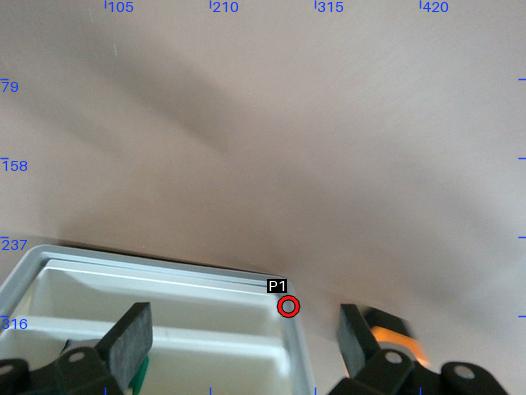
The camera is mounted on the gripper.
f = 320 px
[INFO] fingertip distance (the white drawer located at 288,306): 8 inches.
